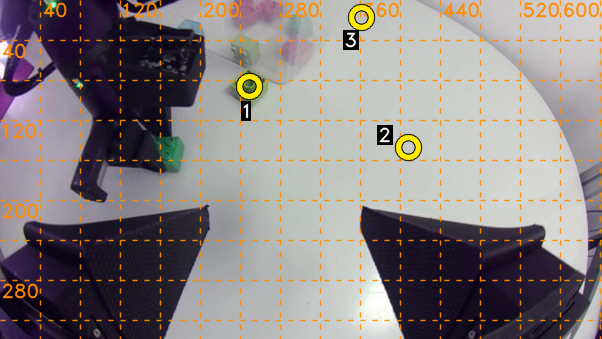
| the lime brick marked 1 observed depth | 27.8 cm |
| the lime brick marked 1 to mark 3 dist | 25.1 cm |
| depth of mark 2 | 28.0 cm |
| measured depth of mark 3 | 36.5 cm |
